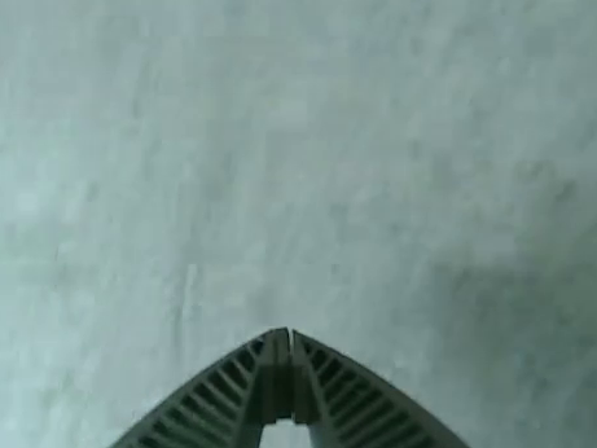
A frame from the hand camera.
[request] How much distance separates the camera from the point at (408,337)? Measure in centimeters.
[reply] 25.5
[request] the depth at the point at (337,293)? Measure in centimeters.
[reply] 27.0
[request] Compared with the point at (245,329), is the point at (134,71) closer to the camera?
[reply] no
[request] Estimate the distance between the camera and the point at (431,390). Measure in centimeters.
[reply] 24.5
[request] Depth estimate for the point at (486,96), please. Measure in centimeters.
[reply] 28.6
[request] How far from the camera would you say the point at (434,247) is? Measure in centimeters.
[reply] 26.6
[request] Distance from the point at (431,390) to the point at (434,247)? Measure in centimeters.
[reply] 6.4
